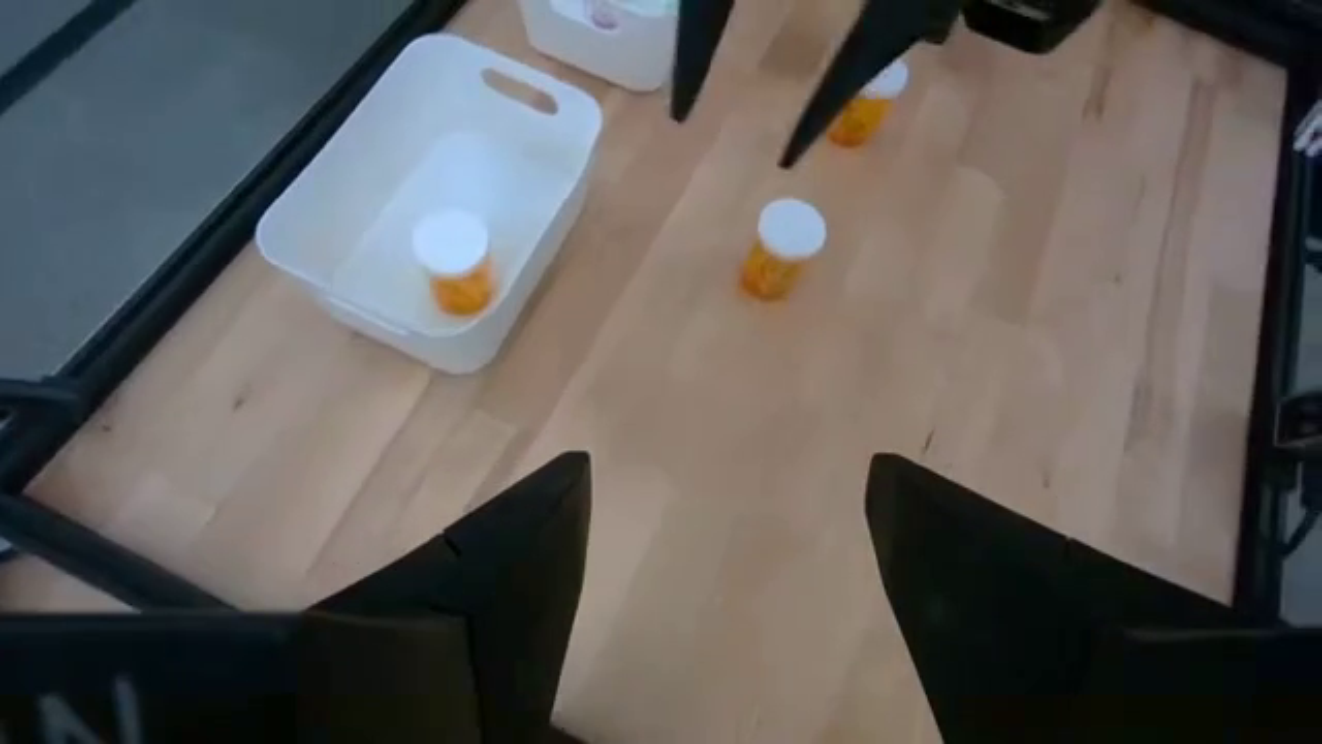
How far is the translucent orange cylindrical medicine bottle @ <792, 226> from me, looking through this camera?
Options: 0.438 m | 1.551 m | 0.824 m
0.438 m

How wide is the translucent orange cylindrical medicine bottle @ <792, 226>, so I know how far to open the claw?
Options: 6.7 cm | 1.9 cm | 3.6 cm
3.6 cm

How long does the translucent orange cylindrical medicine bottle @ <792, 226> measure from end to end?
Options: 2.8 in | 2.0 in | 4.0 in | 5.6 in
2.8 in

